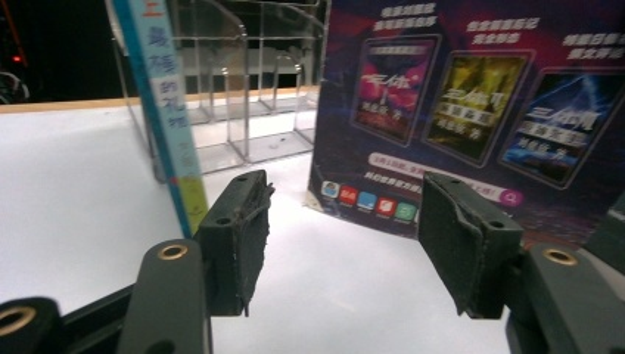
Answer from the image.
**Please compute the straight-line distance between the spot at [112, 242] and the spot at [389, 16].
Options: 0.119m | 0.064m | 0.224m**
0.224m

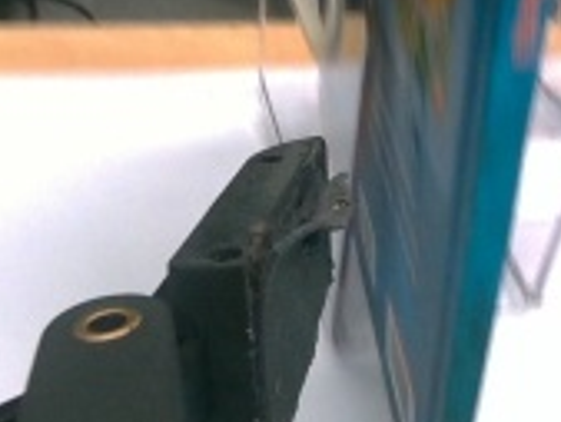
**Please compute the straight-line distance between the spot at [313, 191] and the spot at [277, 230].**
0.016m

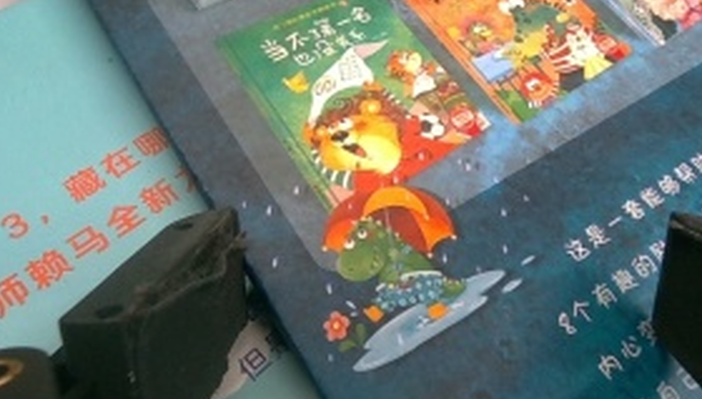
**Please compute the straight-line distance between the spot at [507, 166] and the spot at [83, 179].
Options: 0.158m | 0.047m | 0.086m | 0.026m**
0.086m

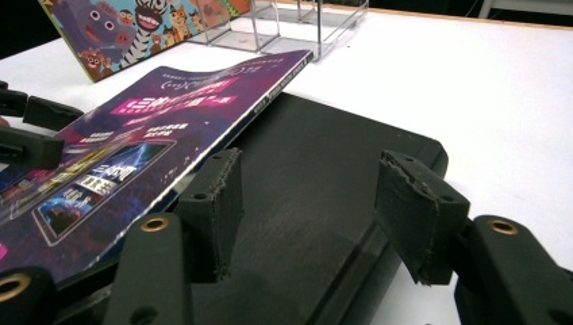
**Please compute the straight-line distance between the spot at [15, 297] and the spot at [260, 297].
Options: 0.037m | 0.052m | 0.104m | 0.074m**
0.074m

